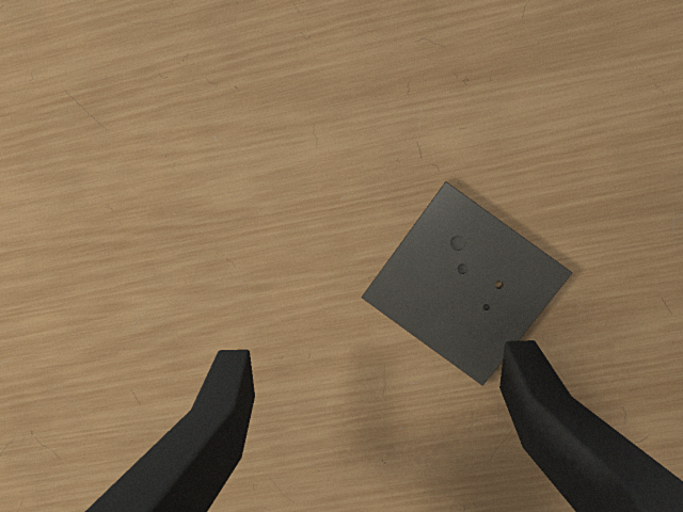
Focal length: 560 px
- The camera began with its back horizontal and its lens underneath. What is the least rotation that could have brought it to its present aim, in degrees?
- 11 deg
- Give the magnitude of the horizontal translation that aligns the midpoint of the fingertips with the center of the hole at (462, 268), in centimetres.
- 3.9 cm
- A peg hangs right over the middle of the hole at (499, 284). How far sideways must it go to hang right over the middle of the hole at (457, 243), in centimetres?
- 3.8 cm
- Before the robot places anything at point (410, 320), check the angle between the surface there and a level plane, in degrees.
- 0 deg
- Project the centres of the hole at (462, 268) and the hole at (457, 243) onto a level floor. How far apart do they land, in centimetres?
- 1.7 cm
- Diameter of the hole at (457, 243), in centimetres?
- 1.0 cm
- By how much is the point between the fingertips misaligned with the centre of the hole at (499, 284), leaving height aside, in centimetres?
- 6.2 cm
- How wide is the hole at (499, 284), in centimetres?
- 0.6 cm
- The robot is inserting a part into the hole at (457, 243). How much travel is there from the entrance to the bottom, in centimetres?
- 0.3 cm
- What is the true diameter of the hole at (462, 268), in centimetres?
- 0.7 cm
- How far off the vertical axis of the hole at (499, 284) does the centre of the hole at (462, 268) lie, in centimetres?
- 2.6 cm
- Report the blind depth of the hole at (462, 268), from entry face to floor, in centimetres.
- 0.4 cm
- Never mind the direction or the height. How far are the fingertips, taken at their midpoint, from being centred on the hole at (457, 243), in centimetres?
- 4.2 cm
